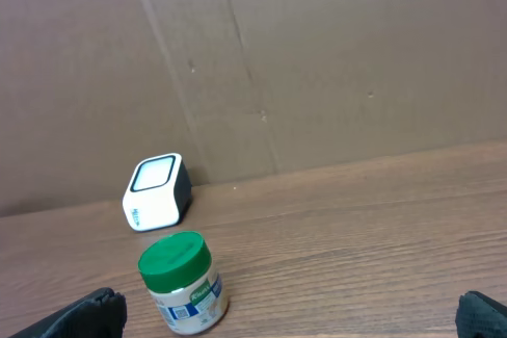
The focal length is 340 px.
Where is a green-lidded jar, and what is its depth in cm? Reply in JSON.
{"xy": [177, 267], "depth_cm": 30.2}
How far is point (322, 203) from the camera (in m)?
0.52
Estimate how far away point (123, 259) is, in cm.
50.2
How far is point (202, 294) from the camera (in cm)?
31.9
